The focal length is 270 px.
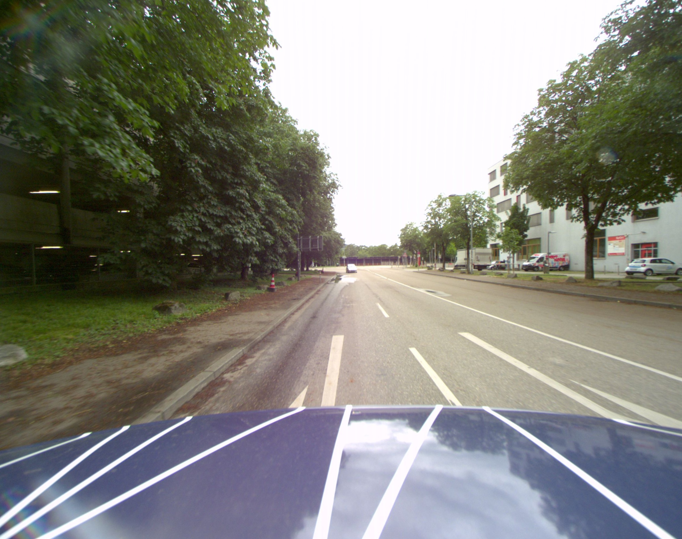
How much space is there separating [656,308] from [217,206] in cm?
1496

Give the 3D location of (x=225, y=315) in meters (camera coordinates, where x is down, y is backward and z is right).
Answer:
(1.45, -8.45, -3.61)

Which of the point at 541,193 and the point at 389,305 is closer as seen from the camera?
the point at 389,305

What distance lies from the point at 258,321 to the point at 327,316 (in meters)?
2.23

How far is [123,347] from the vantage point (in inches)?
206

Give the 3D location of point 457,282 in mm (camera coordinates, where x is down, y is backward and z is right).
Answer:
(1075, -21787, 9624)

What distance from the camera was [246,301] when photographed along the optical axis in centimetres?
1120

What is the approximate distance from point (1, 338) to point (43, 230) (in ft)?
26.7

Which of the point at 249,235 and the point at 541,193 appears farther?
the point at 541,193

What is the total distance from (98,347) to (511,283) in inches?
821

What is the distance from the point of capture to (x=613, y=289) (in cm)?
1258

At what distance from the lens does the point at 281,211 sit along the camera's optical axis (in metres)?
12.1

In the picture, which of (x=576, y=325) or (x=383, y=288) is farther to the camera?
(x=383, y=288)

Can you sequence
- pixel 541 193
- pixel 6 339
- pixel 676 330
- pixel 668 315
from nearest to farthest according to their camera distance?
pixel 6 339 < pixel 676 330 < pixel 668 315 < pixel 541 193

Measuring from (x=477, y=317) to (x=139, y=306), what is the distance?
10652 mm

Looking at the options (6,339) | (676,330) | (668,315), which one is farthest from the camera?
(668,315)

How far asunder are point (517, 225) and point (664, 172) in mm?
31312

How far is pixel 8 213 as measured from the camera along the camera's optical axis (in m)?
9.53

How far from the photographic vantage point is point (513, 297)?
12665 mm

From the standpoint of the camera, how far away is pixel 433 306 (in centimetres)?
1083

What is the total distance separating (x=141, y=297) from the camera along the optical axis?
9987mm

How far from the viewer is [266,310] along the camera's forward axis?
9407mm

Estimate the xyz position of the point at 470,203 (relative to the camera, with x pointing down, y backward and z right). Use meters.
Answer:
(-7.65, -30.59, 15.11)
